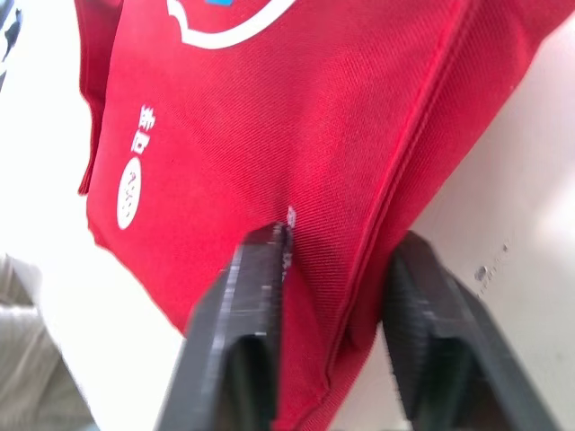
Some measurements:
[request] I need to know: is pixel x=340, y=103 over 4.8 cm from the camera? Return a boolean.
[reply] true
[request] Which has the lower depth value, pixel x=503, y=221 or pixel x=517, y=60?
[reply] pixel x=517, y=60
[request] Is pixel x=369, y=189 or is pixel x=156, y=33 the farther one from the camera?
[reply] pixel x=156, y=33
